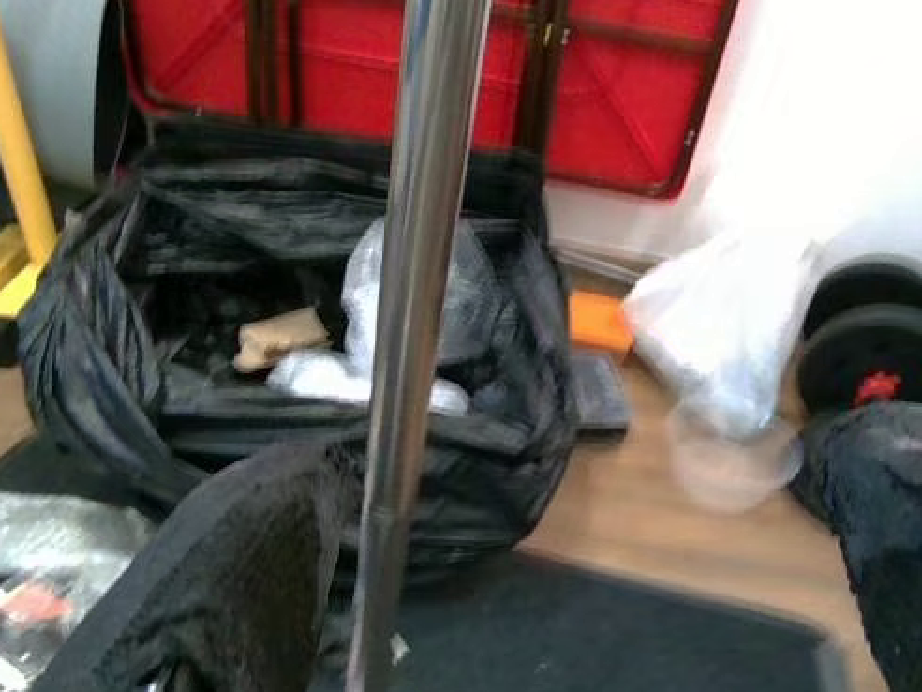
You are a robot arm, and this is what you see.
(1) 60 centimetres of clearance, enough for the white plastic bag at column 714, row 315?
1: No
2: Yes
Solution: 2: Yes
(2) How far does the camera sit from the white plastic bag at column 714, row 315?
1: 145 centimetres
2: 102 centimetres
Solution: 2: 102 centimetres
